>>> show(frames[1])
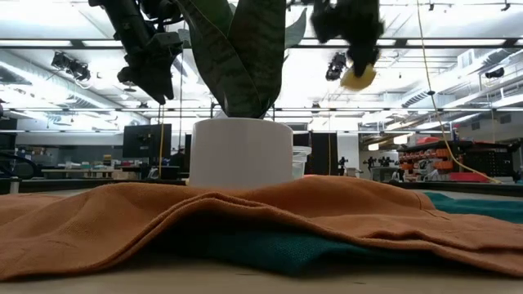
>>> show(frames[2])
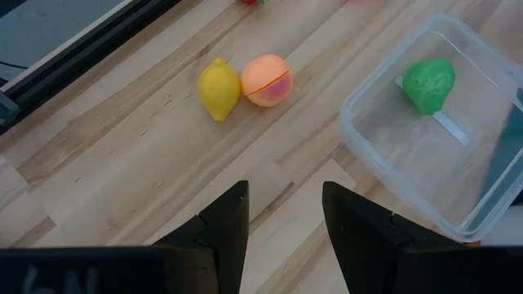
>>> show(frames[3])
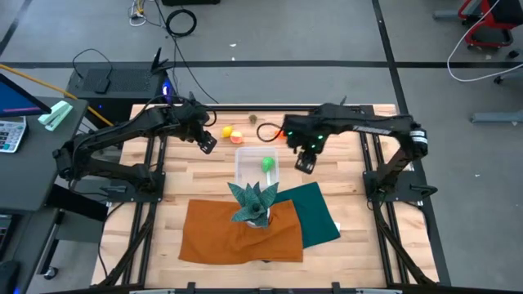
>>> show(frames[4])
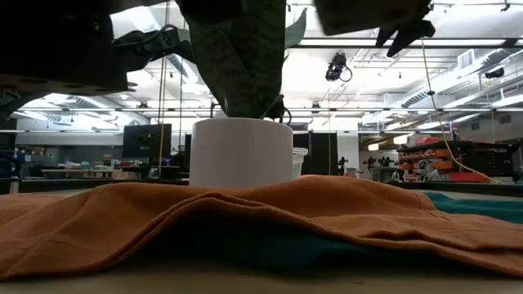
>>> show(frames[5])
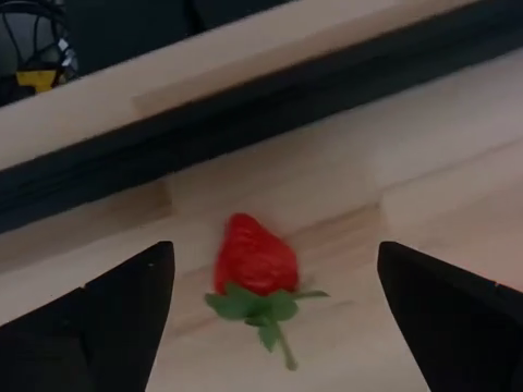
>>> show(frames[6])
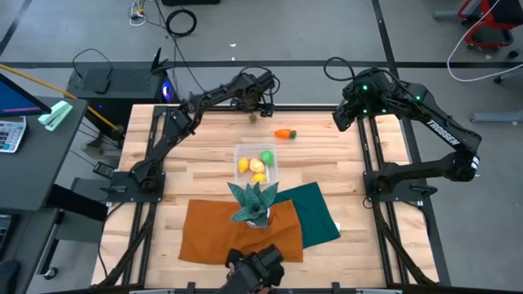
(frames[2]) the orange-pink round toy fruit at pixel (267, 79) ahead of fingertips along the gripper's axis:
17 cm
